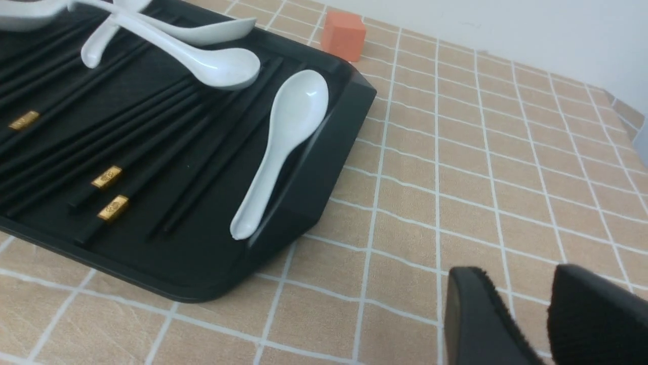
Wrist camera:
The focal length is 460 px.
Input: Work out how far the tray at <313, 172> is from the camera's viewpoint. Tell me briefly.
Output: Around 29.7 centimetres.
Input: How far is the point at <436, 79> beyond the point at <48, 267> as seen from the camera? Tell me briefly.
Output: 26.5 centimetres more distance.
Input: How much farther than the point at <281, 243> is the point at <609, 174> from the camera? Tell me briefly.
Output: 17.1 centimetres, approximately.
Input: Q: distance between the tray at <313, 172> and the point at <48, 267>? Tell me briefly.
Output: About 15.4 centimetres.
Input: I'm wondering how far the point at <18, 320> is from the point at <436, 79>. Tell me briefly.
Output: That's roughly 42.5 centimetres.
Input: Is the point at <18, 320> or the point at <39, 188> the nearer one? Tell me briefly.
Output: I'd say the point at <18, 320>.
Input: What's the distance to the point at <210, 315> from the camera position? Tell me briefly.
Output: Around 23.4 centimetres.
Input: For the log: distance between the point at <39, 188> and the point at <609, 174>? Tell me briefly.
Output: That's roughly 46.0 centimetres.
